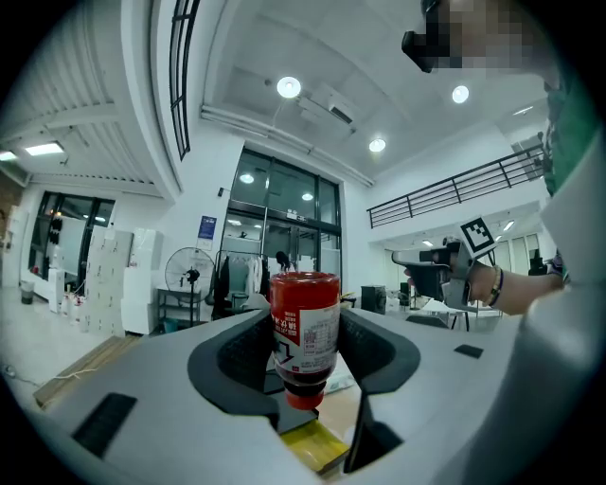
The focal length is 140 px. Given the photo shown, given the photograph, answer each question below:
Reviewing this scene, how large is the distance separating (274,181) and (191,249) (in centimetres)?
320.0

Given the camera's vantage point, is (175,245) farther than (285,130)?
No

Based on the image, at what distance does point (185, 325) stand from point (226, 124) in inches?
189.55

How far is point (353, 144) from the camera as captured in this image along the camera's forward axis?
16.149 feet

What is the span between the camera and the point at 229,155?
10.514 ft

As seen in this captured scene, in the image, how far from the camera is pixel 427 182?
3913mm

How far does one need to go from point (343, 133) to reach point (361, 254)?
4596 millimetres

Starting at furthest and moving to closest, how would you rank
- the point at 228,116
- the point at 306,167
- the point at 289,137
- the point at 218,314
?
the point at 306,167 → the point at 289,137 → the point at 228,116 → the point at 218,314

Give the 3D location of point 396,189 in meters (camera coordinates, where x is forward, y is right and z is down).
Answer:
(4.969, 3.748, -2.046)

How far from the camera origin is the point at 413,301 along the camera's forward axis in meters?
5.481

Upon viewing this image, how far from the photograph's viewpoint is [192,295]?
5.972ft

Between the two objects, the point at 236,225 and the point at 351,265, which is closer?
the point at 236,225

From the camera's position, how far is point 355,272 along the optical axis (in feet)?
15.963

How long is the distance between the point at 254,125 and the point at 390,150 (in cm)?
525.7

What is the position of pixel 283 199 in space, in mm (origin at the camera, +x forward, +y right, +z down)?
(4331, -597, -1293)

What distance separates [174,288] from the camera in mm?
1874

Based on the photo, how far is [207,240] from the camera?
8.759 ft

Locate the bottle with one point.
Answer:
(305, 326)
